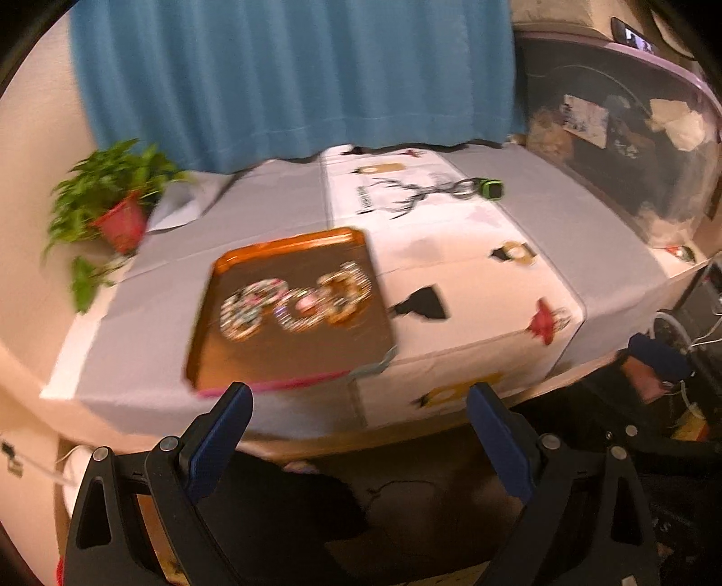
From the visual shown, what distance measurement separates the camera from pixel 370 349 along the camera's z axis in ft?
0.97

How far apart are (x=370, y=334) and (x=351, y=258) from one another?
13.9 centimetres

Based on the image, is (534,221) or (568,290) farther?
(534,221)

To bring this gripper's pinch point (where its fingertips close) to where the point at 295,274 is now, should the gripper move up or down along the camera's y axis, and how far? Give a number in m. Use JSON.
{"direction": "up", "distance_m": 0.080}

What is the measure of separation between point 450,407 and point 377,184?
0.47 meters

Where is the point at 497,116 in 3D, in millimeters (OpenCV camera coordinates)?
(419, -573, 620)

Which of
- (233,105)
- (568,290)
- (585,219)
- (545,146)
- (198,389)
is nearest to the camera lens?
(198,389)

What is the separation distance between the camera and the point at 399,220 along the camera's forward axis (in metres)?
0.46

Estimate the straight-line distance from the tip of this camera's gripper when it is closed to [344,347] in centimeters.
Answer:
17.2

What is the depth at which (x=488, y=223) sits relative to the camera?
1.402 ft

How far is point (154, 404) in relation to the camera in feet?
0.92

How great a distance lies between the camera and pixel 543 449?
0.06 m

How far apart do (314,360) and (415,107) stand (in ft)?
2.29

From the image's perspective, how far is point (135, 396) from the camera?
0.914 ft

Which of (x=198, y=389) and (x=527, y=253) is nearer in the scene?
(x=198, y=389)

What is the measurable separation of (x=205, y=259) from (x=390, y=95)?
600mm

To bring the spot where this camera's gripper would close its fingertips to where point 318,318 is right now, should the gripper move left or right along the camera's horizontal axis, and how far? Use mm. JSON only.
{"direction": "left", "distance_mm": 48}

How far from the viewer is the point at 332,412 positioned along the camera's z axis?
0.33 meters

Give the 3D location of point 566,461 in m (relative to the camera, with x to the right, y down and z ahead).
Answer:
(0.060, 0.045, 0.054)

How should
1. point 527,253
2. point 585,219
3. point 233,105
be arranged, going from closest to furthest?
point 527,253
point 585,219
point 233,105

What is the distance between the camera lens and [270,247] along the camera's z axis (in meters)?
0.43

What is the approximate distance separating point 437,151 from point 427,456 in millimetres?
856

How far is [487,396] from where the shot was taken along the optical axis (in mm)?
96

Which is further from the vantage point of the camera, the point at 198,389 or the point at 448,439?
the point at 448,439

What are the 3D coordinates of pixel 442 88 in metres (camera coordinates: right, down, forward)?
(0.217, -0.566, 0.534)

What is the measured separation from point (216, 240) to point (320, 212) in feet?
0.72

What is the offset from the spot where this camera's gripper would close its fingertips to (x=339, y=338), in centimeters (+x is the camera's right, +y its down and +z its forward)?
(-2.2, 0.2, 17.9)
